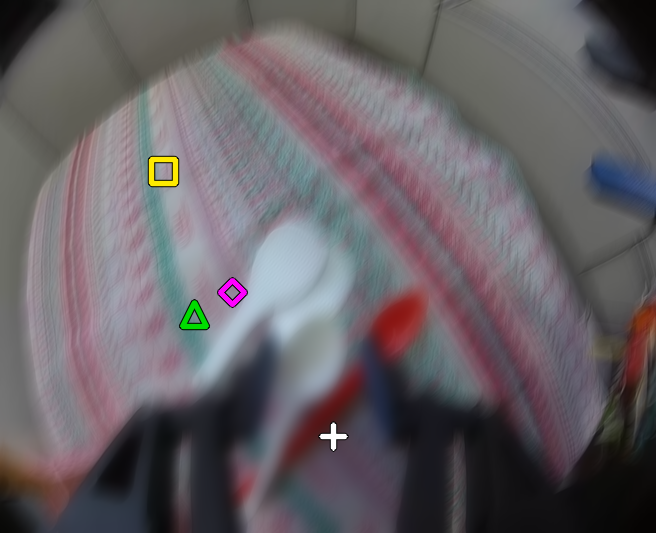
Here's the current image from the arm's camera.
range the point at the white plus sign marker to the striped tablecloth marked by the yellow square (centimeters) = 27.0
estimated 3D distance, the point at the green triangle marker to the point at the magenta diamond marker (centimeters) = 3.3
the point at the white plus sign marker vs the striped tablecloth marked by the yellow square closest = point at the white plus sign marker
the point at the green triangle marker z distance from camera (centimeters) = 15.7
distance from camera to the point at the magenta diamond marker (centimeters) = 16.0
